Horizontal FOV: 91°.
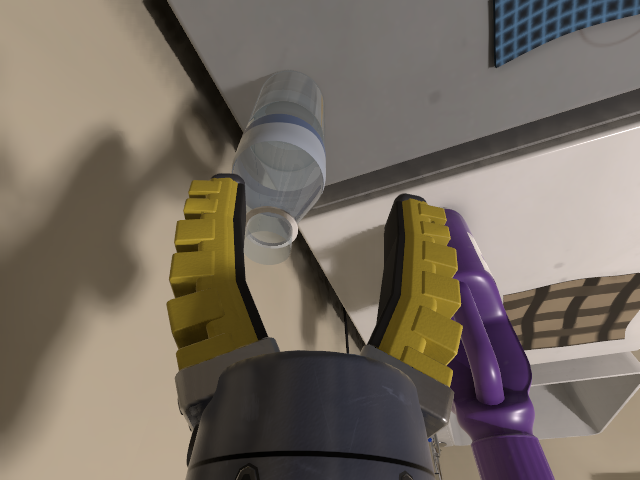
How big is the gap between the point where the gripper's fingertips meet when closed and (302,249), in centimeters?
44.6

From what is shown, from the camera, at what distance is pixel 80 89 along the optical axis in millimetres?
210

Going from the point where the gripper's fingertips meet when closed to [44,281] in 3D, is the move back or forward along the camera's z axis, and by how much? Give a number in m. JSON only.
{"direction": "forward", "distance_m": 0.039}

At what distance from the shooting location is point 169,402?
0.704 feet

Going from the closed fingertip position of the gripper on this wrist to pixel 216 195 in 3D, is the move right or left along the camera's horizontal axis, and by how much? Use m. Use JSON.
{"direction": "left", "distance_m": 0.036}

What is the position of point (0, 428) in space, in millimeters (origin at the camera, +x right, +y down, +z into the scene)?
(-133, 79, 132)

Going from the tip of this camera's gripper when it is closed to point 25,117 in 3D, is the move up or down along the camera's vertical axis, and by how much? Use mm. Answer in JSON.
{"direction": "up", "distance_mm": 62}

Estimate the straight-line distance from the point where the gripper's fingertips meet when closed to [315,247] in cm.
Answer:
34.4

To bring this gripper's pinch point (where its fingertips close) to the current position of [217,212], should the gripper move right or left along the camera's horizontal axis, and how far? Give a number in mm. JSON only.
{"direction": "left", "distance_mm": 33}

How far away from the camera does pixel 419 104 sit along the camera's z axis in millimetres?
319

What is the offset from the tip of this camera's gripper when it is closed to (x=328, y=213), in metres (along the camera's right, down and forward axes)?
(0.012, -0.030, 0.301)

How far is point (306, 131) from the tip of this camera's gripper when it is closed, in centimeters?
11.9

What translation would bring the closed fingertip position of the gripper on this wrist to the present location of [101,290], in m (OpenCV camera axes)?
(-0.130, 0.035, 0.066)

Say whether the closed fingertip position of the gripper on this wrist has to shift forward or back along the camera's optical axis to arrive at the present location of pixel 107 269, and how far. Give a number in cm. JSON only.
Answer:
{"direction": "forward", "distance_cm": 7.4}

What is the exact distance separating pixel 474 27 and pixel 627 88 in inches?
6.80

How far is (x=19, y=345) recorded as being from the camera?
145 millimetres

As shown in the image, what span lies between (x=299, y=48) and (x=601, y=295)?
0.624 meters

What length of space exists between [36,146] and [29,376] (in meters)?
0.120

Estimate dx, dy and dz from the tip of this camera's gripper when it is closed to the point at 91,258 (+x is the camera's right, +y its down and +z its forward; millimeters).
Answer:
(-135, 16, 66)

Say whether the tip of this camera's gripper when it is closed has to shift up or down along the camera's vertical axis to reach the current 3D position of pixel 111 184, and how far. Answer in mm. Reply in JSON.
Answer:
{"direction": "up", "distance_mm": 32}
